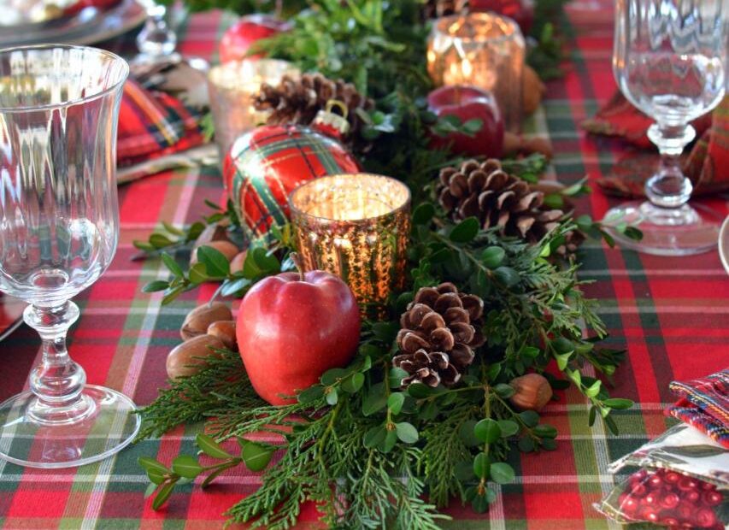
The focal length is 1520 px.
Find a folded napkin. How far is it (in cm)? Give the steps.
Position in the image: (154, 126)
Opposite edges: (119, 124), (200, 128)
Span in pixels = sqrt((200 - 119)^2 + (128 - 124)^2) = 81 px
Real span ≈ 6.4 cm
Distance from the camera = focal length * real span / span in pixels = 1520 * 6.4 / 81 = 120.1 cm
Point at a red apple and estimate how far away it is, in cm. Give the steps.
Position in the image: (296, 332)
Opposite edges: (251, 383), (340, 280)
Span in pixels = sqrt((340 - 251)^2 + (383 - 280)^2) = 136 px
Real span ≈ 7.5 cm
Distance from the camera = focal length * real span / span in pixels = 1520 * 7.5 / 136 = 83.8 cm
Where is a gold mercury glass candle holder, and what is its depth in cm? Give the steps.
Position in the image: (354, 232)
Opposite edges: (320, 179), (393, 290)
Span in pixels = sqrt((393 - 320)^2 + (290 - 179)^2) = 133 px
Real span ≈ 7.9 cm
Distance from the camera = focal length * real span / span in pixels = 1520 * 7.9 / 133 = 90.3 cm
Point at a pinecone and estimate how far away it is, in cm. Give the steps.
Position in the image: (496, 200)
Opposite edges: (441, 176), (573, 236)
Span in pixels = sqrt((573 - 441)^2 + (236 - 176)^2) = 145 px
Real span ≈ 9.2 cm
Distance from the camera = focal length * real span / span in pixels = 1520 * 9.2 / 145 = 96.4 cm
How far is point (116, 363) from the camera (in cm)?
91.5
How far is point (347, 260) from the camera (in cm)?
88.7
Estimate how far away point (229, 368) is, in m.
0.875
